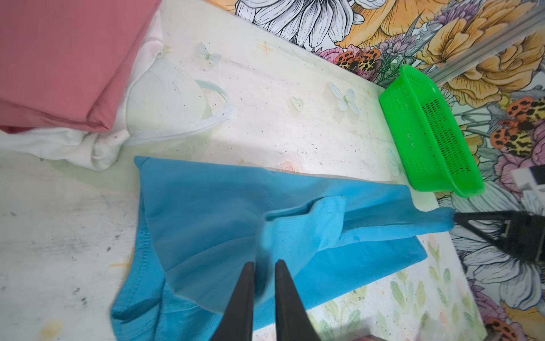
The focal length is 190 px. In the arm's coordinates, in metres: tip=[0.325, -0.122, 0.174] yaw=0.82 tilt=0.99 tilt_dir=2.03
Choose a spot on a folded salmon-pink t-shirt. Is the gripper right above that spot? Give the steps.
Folded salmon-pink t-shirt: pixel (64, 59)
Where the gripper would land: (264, 274)
Error right in the image ≈ -0.158 m
Error up in the image ≈ 0.171 m
Image right, in the arm's axes = (cos(yaw), sin(yaw)) = (cos(0.82), sin(0.82)) = (0.682, 0.731)
Image up, in the arm's axes = (-sin(yaw), cos(yaw)) = (-0.731, 0.682)
Move = error right × image right + error up × image up = -0.158 × (0.682, 0.731) + 0.171 × (-0.731, 0.682) = (-0.233, 0.001) m
Target = tip + move = (0.325, -0.122) + (-0.233, 0.001) = (0.092, -0.121) m
Length of the move = √((-0.233)² + 0.001²) = 0.233 m
Lined up (within 0.02 m)? 0.233 ≥ 0.02, so no
